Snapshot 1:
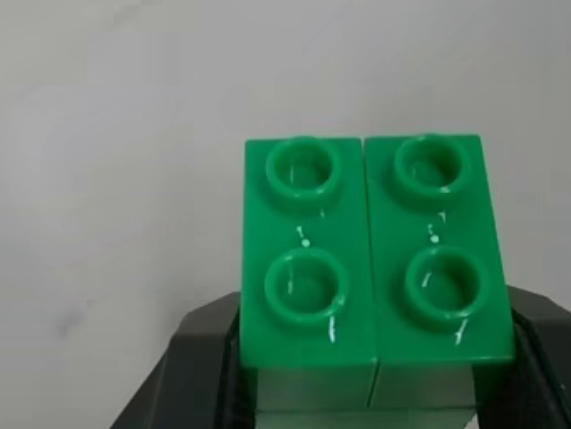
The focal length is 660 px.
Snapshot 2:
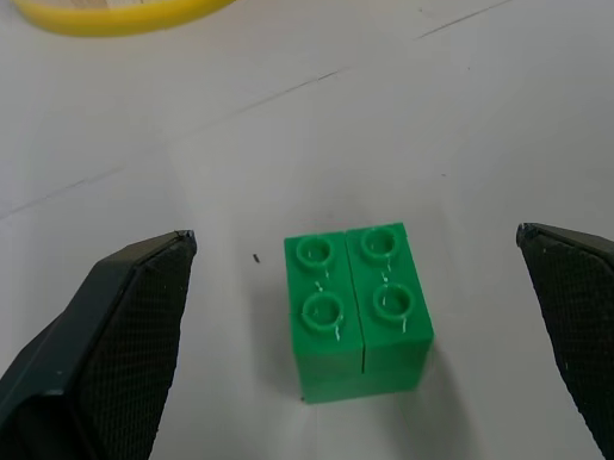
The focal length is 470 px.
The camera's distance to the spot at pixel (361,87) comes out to two hundred fifteen millimetres.
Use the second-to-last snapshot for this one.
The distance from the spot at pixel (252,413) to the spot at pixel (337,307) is twenty millimetres.
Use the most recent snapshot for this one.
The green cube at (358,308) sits one hundred nine millimetres from the camera.
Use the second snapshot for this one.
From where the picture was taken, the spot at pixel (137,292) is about seventy-two millimetres away.
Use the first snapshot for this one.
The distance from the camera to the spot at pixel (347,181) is eighty-eight millimetres.
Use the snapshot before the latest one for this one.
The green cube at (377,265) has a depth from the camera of eighty-two millimetres.
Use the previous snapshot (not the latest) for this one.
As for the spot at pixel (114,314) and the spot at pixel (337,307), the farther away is the spot at pixel (114,314).
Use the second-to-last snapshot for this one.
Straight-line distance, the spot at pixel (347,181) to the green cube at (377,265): thirteen millimetres.
